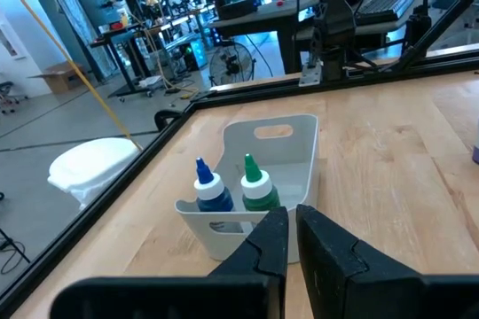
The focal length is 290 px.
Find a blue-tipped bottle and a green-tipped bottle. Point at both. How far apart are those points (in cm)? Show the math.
Blue-tipped bottle: pixel (213, 194), depth ≈ 27.9 cm
Green-tipped bottle: pixel (261, 198), depth ≈ 26.5 cm
Offset across the image ≈ 4.7 cm
Depth offset = 27.9 − 26.5 = 1.4 cm
Distance = √(offset across the image² + depth offset²) = √(4.7² + 1.4²) = 4.9 cm
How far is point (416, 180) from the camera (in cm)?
36.9
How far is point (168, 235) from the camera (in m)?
0.392
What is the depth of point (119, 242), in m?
0.402
